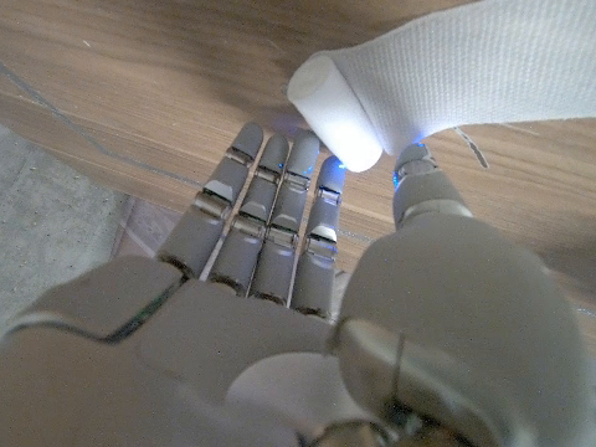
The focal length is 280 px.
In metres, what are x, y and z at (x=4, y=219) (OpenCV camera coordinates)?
(-0.512, -0.007, 0.458)

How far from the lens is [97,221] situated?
656 millimetres

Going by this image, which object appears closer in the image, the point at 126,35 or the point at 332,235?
the point at 332,235

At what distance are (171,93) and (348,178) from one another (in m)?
0.14

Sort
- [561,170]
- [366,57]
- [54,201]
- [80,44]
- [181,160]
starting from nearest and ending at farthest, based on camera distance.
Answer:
1. [366,57]
2. [561,170]
3. [80,44]
4. [181,160]
5. [54,201]

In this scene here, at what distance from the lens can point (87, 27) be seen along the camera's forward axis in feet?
0.50

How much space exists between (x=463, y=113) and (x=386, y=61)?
0.04 meters

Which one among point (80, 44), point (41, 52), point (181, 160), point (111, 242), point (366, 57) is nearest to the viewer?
point (366, 57)

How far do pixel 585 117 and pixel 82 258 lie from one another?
33.04 inches

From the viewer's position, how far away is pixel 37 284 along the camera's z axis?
0.55 meters

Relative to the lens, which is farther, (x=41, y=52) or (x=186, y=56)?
(x=41, y=52)

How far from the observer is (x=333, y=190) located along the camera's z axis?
13.8 centimetres

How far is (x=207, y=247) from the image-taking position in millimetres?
99

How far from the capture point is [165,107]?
8.01 inches

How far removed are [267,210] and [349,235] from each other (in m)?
0.23

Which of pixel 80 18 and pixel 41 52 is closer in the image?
pixel 80 18

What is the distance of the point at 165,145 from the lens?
27.3 cm

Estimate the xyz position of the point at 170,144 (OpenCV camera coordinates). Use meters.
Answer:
(-0.125, -0.071, 0.266)

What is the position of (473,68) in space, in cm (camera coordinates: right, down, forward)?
(6.4, -5.2, 10.6)

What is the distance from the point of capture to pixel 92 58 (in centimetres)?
17.8

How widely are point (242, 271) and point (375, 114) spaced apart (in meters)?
0.10

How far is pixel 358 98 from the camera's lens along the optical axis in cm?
13.0

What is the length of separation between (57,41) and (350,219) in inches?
10.18
